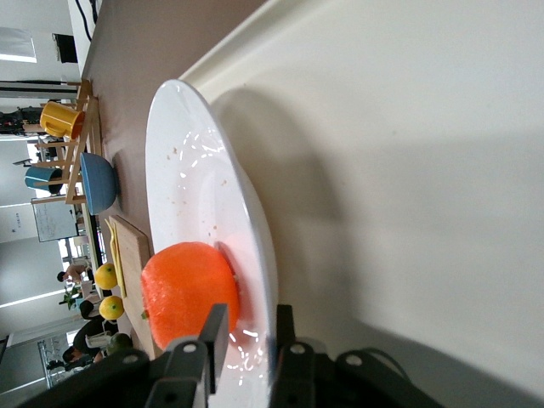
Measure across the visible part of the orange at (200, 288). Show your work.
True size ≈ 6.0 cm
Opposite edges: (143, 304), (234, 279)
Apparent size = √((234 − 143)² + (304 − 279)²) = 94 px
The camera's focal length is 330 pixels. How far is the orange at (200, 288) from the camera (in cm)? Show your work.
Distance = focal length × true size / apparent size = 330 × 6.0 / 94 = 21.1 cm
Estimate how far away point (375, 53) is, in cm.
12.1
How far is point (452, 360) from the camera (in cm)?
11.1
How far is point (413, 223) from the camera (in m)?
0.117
